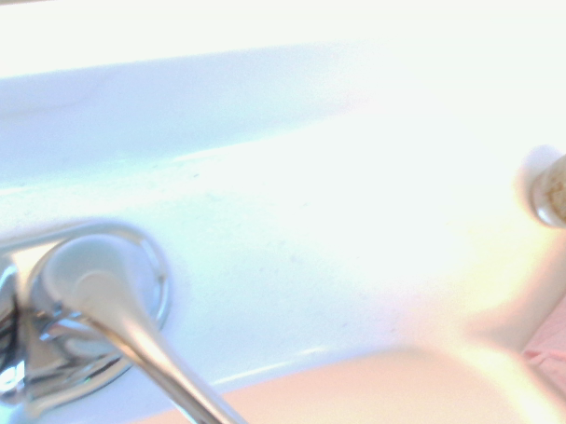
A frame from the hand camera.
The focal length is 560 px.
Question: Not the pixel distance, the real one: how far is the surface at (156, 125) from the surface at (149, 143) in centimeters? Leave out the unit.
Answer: 0.7

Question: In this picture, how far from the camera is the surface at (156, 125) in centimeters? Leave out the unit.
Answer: 21.9

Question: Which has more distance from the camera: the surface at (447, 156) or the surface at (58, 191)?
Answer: surface at (447, 156)

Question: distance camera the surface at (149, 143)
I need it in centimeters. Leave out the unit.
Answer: 22.0

